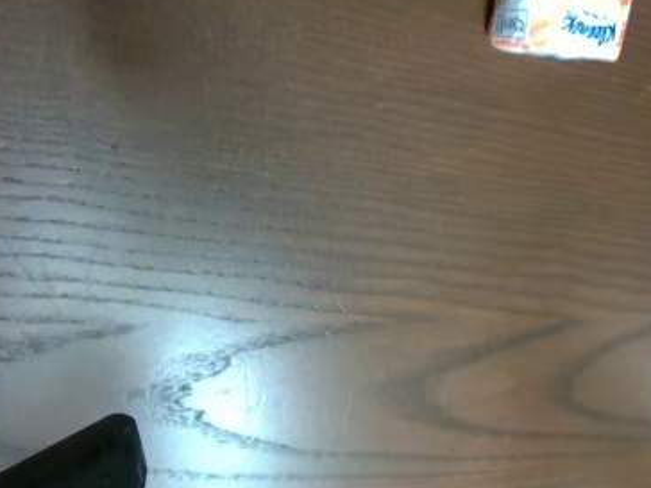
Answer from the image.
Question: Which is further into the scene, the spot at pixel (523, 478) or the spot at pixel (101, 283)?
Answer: The spot at pixel (523, 478) is the more distant one.

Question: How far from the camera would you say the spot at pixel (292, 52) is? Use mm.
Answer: The spot at pixel (292, 52) sits about 227 millimeters away.

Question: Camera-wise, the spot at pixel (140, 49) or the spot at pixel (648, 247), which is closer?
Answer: the spot at pixel (140, 49)

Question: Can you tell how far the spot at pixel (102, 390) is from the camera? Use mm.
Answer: About 251 millimeters from the camera.

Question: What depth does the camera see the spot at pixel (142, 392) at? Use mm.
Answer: It's roughly 256 millimeters from the lens.

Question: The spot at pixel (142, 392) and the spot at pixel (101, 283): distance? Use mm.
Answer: They're about 51 millimeters apart.

